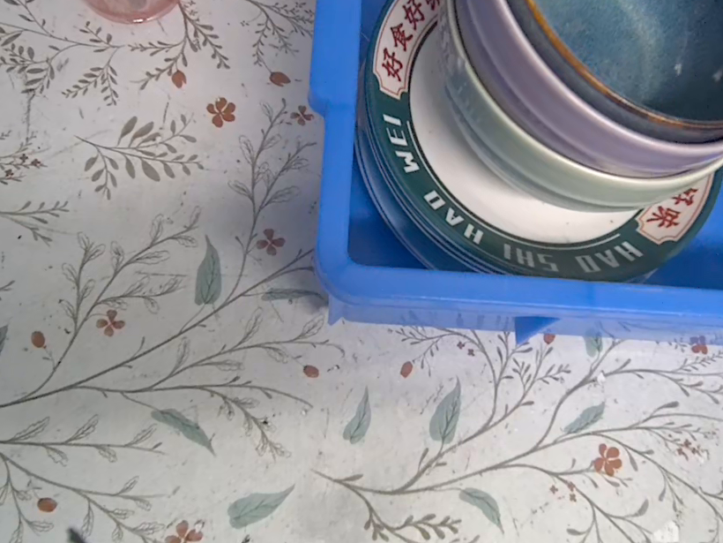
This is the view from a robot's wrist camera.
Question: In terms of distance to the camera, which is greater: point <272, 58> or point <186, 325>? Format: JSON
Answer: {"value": "point <272, 58>"}

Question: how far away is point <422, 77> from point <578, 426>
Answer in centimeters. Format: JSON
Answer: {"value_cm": 19.4}

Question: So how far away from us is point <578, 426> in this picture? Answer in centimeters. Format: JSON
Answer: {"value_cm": 31.2}

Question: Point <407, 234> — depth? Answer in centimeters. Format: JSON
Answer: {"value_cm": 30.4}

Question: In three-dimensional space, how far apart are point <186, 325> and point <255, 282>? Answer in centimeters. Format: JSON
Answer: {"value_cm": 3.9}

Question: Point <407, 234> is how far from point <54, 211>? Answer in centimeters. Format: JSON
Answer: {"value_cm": 18.4}

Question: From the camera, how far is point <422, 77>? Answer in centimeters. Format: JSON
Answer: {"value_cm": 32.1}

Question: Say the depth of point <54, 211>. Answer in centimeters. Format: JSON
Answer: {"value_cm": 31.8}

